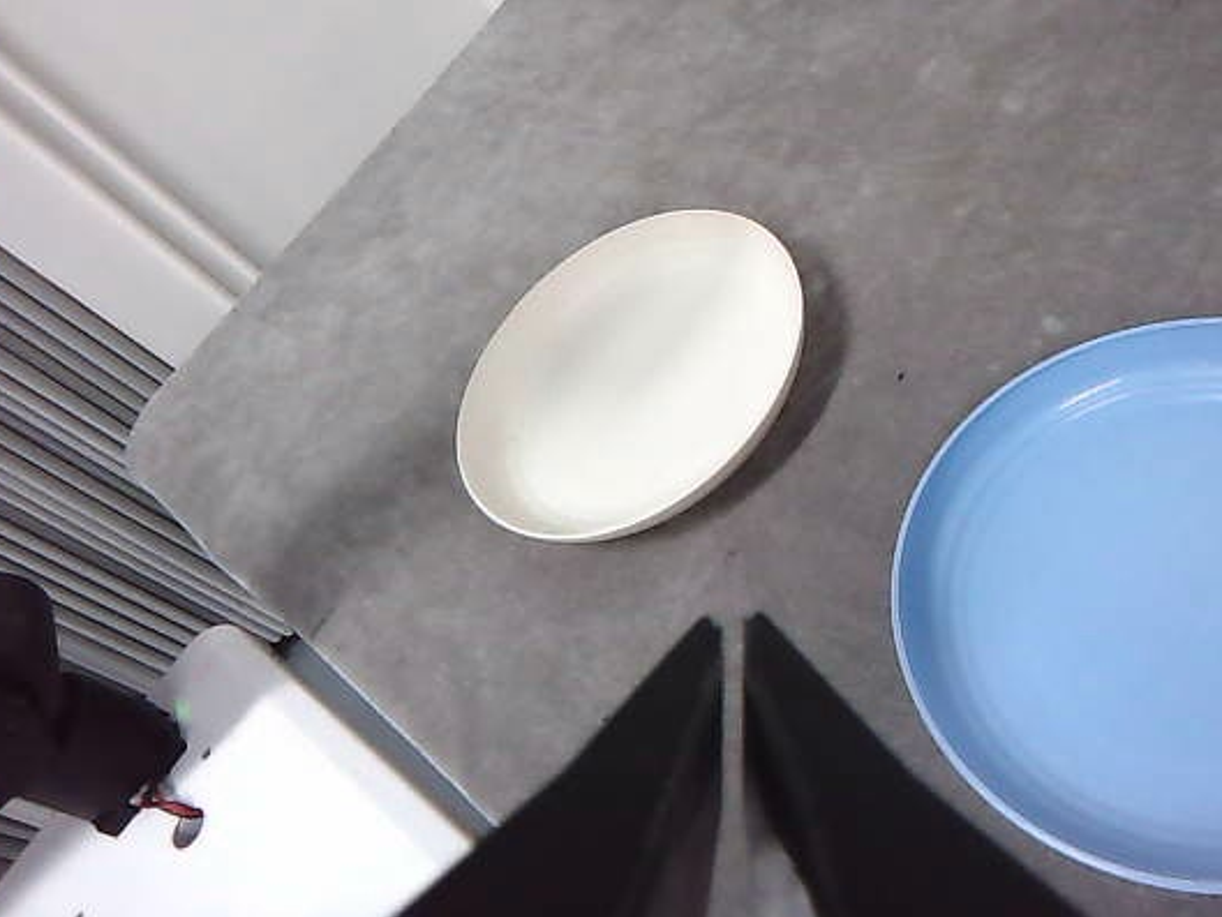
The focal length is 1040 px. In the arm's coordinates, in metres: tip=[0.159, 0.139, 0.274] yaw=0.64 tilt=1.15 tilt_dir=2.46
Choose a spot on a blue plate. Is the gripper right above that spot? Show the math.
Blue plate: at (1174, 553)
Spot straight below the gripper: below the image
Gap right in the image ≈ 0.042 m
Gap up in the image ≈ 0.140 m
Image right, in the arm's axes = (cos(yaw), sin(yaw)) = (cos(0.64), sin(0.64)) = (0.802, 0.597)
Image up, in the arm's axes = (-sin(yaw), cos(yaw)) = (-0.597, 0.802)
Move = gap right × image right + gap up × image up = 0.042 × (0.802, 0.597) + 0.140 × (-0.597, 0.802) = (-0.050, 0.137) m
Target = tip + move = (0.159, 0.139) + (-0.050, 0.137) = (0.109, 0.276) m
Length of the move = √((-0.050)² + 0.137²) = 0.146 m
Lined up (within 0.02 m)? 0.146 ≥ 0.02, so no
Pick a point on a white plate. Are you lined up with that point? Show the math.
White plate: at (629, 382)
Spot straight below the gripper: below the image
Gap right in the image ≈ -0.185 m
Gap up in the image ≈ 0.305 m
Image right, in the arm's axes = (cos(yaw), sin(yaw)) = (cos(0.64), sin(0.64)) = (0.802, 0.597)
Image up, in the arm's axes = (-sin(yaw), cos(yaw)) = (-0.597, 0.802)
Move = gap right × image right + gap up × image up = -0.185 × (0.802, 0.597) + 0.305 × (-0.597, 0.802) = (-0.330, 0.134) m
Target = tip + move = (0.159, 0.139) + (-0.330, 0.134) = (-0.171, 0.273) m
Length of the move = √((-0.330)² + 0.134²) = 0.356 m
Lined up (within 0.02 m)? 0.356 ≥ 0.02, so no
